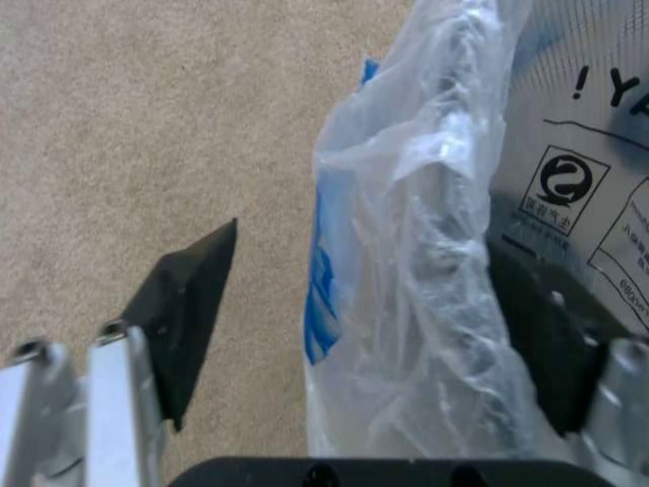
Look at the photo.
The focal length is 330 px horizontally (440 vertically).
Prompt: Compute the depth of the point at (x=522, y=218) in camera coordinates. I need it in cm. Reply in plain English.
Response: From the viewpoint of this photo, the point at (x=522, y=218) is 30.1 cm away.

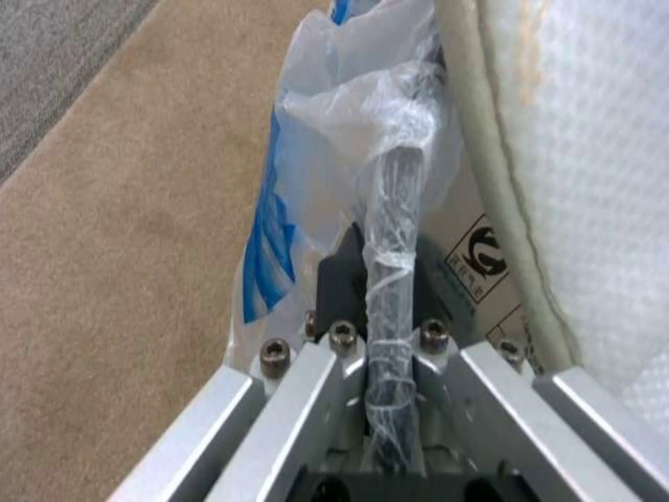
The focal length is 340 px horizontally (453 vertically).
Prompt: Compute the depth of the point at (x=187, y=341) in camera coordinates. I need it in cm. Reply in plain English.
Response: From the viewpoint of this photo, the point at (x=187, y=341) is 40.1 cm away.

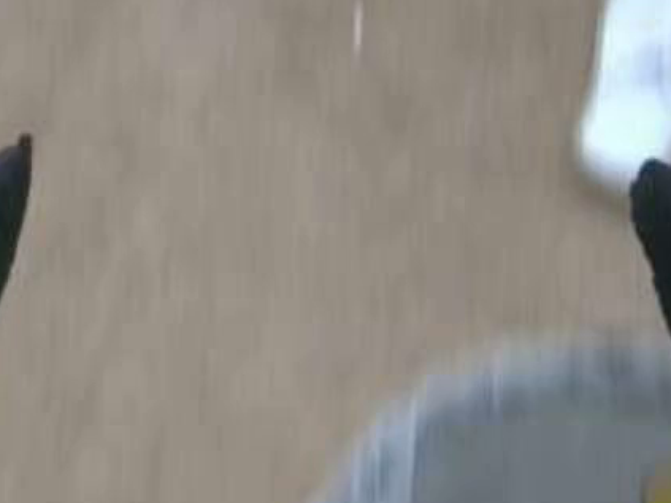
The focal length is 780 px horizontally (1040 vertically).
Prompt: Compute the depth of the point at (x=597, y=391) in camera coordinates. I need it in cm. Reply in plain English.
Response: From the viewpoint of this photo, the point at (x=597, y=391) is 27.4 cm away.

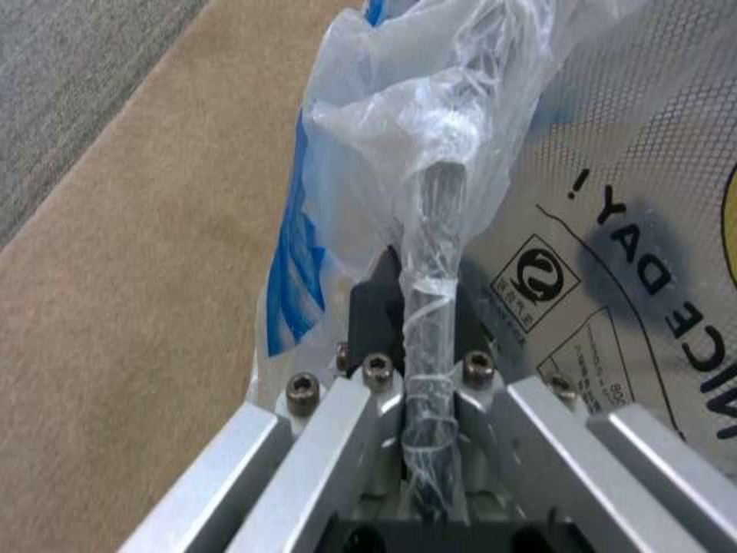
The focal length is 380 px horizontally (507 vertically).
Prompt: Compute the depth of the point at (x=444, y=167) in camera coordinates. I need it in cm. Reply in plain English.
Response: From the viewpoint of this photo, the point at (x=444, y=167) is 10.2 cm away.

